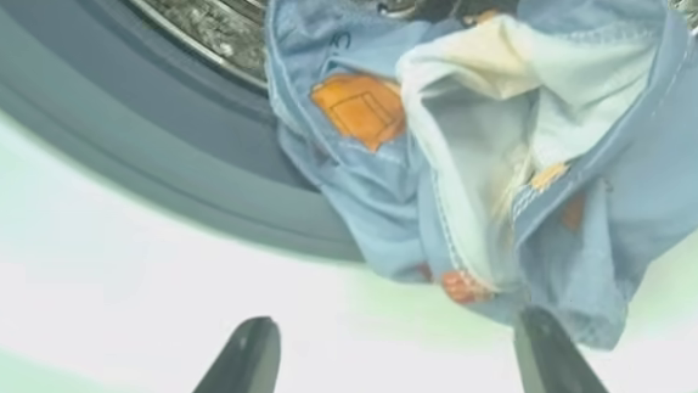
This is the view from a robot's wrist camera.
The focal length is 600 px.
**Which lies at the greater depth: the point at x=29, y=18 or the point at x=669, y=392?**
the point at x=669, y=392

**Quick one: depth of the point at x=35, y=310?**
22.6 centimetres

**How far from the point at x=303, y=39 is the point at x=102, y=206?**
8.8 centimetres

